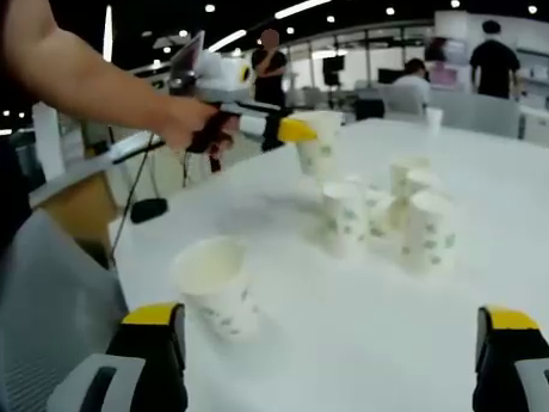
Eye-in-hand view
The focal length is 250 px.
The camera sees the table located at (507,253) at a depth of 22 centimeters.
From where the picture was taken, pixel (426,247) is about 24 centimeters away.
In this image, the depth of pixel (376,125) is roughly 102 centimeters.
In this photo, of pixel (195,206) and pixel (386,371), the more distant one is pixel (195,206).
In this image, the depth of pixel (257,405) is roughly 16 centimeters.
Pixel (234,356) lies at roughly 20 centimeters from the camera.
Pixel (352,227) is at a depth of 30 centimeters.
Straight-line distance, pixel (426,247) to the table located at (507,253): 13 centimeters.
